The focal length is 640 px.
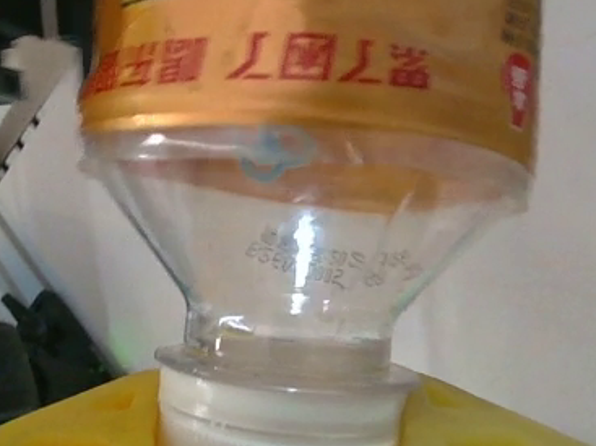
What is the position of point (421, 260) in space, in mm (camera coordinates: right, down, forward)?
(14, 4, 75)

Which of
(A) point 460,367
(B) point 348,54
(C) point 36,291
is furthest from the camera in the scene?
(C) point 36,291

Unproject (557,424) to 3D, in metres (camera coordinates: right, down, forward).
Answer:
(0.142, 0.110, 0.364)

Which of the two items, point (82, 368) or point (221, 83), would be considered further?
point (82, 368)

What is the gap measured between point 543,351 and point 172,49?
1.165ft

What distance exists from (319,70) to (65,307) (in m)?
0.53

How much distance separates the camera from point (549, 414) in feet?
1.20

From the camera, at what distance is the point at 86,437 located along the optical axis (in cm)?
7.3

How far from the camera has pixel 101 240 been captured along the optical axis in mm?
546

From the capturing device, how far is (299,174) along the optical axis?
0.07 meters

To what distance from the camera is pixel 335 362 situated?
7.4 centimetres

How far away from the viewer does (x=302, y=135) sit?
62mm

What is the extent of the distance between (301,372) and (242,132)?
2.8cm

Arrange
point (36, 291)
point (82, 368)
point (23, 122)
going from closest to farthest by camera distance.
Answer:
point (82, 368)
point (36, 291)
point (23, 122)

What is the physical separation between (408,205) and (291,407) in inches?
0.98

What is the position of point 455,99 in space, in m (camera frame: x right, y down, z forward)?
(0.016, -0.013, 0.067)

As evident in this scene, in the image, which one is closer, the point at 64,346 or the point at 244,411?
the point at 244,411

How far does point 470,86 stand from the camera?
0.07 meters

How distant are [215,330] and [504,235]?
1.137ft

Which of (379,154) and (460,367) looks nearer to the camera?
(379,154)

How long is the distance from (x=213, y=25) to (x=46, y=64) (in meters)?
0.65

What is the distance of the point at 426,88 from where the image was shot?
0.07 meters

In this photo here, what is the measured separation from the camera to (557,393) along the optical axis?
36.7 centimetres
